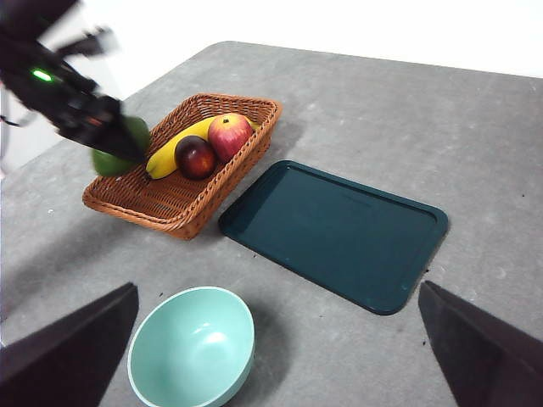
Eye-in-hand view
[INFO] forward end effector travel left to the dark tray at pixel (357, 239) (cm): 31.7
[INFO] left or right from the jaws to the dark tray: right
